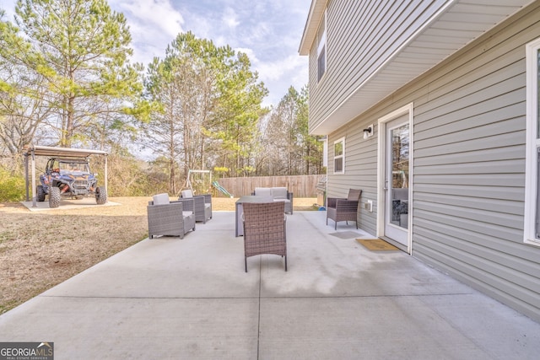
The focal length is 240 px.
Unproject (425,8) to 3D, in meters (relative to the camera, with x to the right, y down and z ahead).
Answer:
(1.40, -1.54, 2.13)

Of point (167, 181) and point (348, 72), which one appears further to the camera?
point (167, 181)

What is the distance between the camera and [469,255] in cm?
245

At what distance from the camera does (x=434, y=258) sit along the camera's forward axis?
293 cm

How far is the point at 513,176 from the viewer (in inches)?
80.0

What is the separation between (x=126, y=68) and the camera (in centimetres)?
1032

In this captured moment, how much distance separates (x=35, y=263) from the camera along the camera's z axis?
3.20m

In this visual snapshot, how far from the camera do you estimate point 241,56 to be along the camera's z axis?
1358 cm

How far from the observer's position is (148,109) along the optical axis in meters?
10.5

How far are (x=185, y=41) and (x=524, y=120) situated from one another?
13.9 m

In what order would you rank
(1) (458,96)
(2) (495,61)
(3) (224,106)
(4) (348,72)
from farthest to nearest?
(3) (224,106), (4) (348,72), (1) (458,96), (2) (495,61)

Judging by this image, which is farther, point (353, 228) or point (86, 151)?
point (86, 151)

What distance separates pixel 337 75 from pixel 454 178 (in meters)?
2.87

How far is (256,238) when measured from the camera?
289 centimetres

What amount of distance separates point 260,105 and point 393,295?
47.4 ft

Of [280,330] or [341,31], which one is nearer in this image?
[280,330]

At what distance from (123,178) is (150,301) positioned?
12.4m

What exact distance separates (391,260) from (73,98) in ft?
42.4

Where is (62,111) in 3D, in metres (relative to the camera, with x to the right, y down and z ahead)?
(-9.35, -3.07, 10.67)

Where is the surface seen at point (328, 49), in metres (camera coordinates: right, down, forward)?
(1.31, -2.91, 5.29)

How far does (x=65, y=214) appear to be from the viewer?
6.77m

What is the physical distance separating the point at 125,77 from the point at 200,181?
6156 millimetres

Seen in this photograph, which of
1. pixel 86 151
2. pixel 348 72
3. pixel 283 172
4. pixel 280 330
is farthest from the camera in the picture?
pixel 283 172
